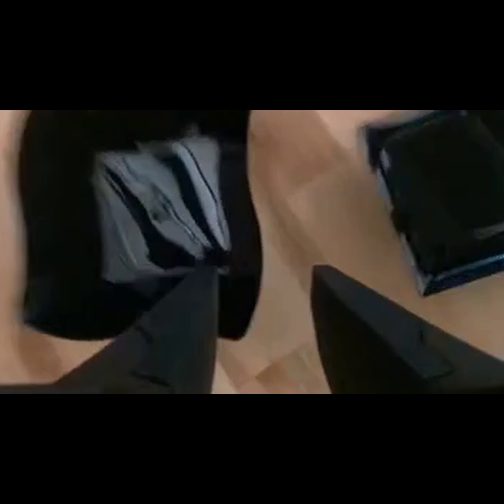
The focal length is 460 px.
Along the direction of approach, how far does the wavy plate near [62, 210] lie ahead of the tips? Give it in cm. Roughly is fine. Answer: 6
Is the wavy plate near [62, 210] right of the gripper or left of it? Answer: left
